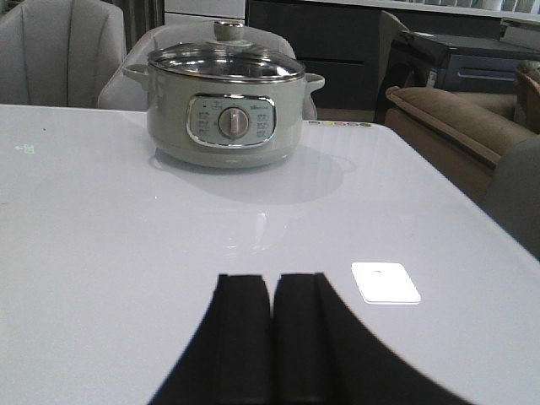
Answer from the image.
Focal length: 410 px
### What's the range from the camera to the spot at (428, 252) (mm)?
471 mm.

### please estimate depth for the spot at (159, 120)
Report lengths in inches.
It's 23.4 in away.

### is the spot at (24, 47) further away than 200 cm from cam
No.

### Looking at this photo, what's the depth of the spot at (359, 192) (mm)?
I'd say 595 mm.

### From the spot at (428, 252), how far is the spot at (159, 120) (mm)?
That's roughly 395 mm.

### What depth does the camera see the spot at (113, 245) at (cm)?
It's about 43.1 cm away.

